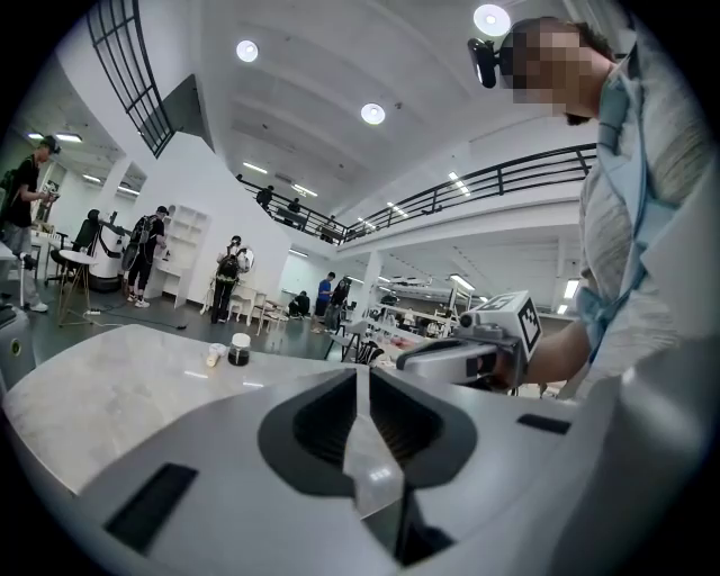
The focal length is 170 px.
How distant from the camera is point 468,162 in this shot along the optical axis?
2360 millimetres

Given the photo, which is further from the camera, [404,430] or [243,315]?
[243,315]

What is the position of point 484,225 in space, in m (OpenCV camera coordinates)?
(1.812, -0.934, 2.087)

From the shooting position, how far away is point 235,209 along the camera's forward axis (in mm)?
3167

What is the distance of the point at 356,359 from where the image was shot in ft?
8.786

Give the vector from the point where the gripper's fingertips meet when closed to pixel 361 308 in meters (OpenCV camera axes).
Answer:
(0.015, 0.416, 3.884)

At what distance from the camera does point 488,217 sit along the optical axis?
2.029 m

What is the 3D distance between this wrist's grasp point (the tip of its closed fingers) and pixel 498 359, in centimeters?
13.9

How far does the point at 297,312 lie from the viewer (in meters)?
5.234

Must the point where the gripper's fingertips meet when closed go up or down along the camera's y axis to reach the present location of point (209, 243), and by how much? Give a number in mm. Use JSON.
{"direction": "up", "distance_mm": 1037}

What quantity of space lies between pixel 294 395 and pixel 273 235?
4718mm

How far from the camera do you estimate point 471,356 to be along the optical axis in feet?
0.455

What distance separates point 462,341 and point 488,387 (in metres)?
0.061

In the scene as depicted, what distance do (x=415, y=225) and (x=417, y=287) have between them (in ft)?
4.119

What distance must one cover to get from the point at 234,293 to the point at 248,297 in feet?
1.000

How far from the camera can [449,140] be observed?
211.6 centimetres

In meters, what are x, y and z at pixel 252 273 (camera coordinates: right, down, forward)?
(-2.596, -0.365, 3.675)

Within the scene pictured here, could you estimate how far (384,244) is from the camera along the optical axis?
4.049m

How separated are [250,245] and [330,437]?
4.510m

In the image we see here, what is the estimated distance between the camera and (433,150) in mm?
2414

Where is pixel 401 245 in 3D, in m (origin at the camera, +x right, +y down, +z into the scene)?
(0.875, -0.941, 3.569)

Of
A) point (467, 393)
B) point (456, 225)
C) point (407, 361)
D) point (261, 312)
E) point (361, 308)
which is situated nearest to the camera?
point (467, 393)

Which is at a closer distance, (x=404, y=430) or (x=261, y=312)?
(x=404, y=430)

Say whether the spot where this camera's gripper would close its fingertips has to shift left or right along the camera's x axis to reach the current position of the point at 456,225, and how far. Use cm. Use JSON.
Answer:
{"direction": "right", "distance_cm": 157.0}

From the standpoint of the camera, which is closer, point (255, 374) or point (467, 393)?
point (467, 393)

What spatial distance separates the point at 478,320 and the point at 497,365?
6.5 cm

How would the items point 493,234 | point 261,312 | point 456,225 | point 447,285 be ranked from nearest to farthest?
1. point 493,234
2. point 456,225
3. point 261,312
4. point 447,285
